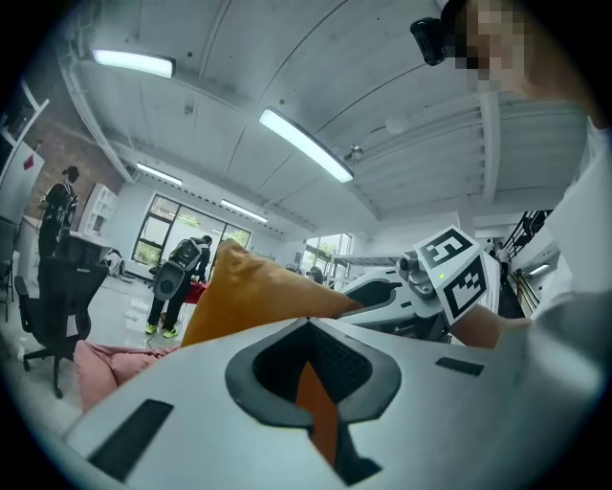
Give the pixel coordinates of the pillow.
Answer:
[253,292]

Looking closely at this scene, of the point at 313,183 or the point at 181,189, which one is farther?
the point at 181,189

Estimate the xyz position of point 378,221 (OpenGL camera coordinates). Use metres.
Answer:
(1.446, 0.492, -2.699)

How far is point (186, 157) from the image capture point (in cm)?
210.8

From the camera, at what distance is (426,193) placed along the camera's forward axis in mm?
1829

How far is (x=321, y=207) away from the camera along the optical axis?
3.090 meters

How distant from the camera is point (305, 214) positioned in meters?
3.612

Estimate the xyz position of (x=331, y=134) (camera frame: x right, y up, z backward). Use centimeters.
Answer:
(29.9, 132.3, -144.8)

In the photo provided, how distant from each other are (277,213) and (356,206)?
1872 millimetres

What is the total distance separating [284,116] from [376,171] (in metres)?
1.425

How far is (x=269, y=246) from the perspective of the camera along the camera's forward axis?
527.9cm

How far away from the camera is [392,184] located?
6.307ft

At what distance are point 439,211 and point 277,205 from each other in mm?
3305

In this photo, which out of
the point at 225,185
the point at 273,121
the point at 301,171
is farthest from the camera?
the point at 225,185

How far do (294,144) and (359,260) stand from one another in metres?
2.075

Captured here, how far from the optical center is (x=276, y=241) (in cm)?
548.0

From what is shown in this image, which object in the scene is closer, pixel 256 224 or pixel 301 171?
pixel 301 171

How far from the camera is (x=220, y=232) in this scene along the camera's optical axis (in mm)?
4513
